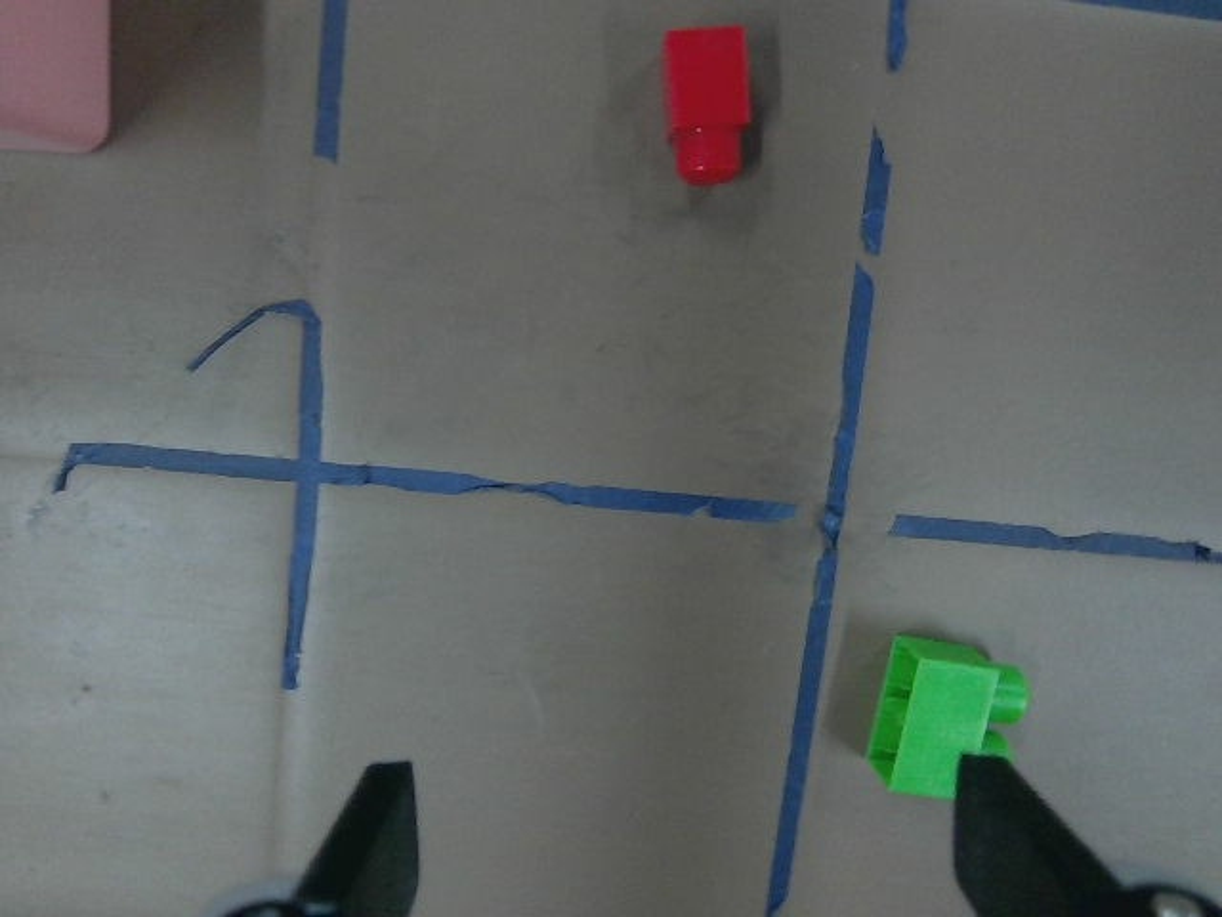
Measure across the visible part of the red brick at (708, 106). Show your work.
Actual size ≈ 3.3 cm
Edges: (667, 108), (751, 104)
Size in the image = √((751 - 667)² + (108 - 104)²) = 84 px
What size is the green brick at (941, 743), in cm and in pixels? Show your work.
Actual size ≈ 6.9 cm
Edges: (928, 798), (966, 646)
Size in the image = √((966 - 928)² + (798 - 646)²) = 157 px
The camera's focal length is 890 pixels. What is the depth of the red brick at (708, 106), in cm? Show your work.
Depth = focal length · actual size / size in the image = 890 · 3.3 / 84 = 35.0 cm
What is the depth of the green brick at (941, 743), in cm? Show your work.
Depth = focal length · actual size / size in the image = 890 · 6.9 / 157 = 39.1 cm
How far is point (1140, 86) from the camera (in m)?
0.388
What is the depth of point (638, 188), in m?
0.385
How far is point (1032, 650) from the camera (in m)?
0.423
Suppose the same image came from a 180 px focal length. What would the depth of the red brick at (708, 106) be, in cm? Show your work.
Depth = focal length · actual size / size in the image = 180 · 3.3 / 84 = 7.1 cm
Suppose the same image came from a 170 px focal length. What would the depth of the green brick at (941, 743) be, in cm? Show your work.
Depth = focal length · actual size / size in the image = 170 · 6.9 / 157 = 7.5 cm
